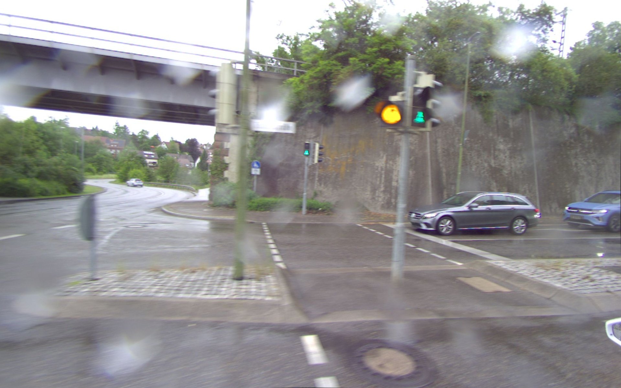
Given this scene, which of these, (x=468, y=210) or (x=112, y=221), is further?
(x=112, y=221)

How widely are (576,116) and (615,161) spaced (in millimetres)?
3319

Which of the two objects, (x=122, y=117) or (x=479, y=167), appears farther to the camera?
(x=122, y=117)

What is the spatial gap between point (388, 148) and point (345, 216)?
4.15m

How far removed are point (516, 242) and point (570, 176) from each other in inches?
440

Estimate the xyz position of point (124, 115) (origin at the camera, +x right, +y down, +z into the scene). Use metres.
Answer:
(-15.25, -6.29, 25.78)

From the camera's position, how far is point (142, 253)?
678 cm

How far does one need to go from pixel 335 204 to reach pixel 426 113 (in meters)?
11.4

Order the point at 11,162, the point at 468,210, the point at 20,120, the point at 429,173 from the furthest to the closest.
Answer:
the point at 20,120
the point at 11,162
the point at 429,173
the point at 468,210

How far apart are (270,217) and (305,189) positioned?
360 cm

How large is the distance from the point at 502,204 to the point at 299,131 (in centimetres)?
1071

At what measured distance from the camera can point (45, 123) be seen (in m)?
39.0

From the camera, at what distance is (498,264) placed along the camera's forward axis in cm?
581

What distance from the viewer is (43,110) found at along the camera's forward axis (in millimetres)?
24620

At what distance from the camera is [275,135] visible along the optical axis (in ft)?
62.2

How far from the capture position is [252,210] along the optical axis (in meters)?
16.0

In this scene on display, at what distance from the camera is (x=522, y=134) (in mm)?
16543

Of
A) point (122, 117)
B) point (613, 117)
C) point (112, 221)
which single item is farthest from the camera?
point (122, 117)

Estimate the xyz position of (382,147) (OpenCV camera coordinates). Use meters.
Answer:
(3.45, -2.35, 15.87)

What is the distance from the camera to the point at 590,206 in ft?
41.8

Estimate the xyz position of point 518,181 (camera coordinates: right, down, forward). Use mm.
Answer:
(10364, -706, 16024)

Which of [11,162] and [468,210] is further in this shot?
[11,162]

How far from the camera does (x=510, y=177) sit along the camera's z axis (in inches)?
631
